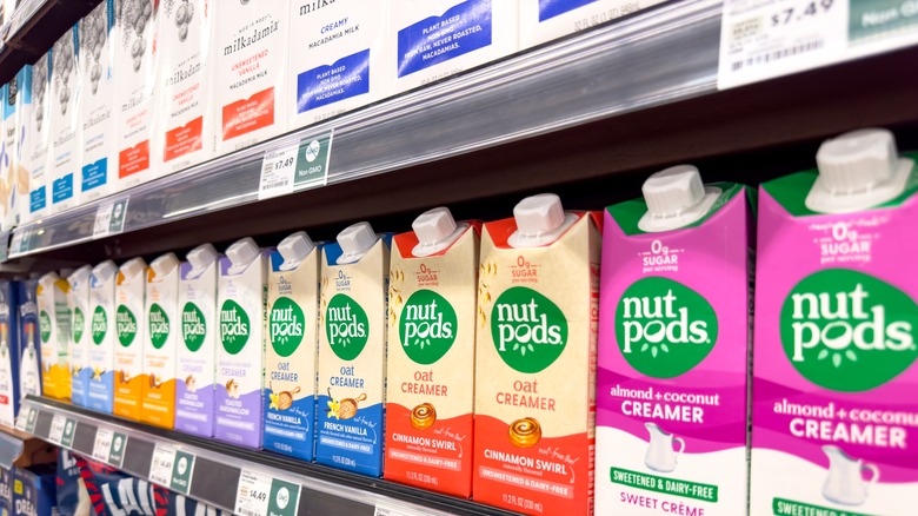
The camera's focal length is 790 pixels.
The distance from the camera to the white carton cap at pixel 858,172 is 285 mm.
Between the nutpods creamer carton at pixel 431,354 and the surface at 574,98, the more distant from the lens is the nutpods creamer carton at pixel 431,354.
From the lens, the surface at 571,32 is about 332 mm away.
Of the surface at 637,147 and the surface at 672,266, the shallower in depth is the surface at 672,266.
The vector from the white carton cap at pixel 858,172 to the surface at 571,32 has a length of 125 mm.
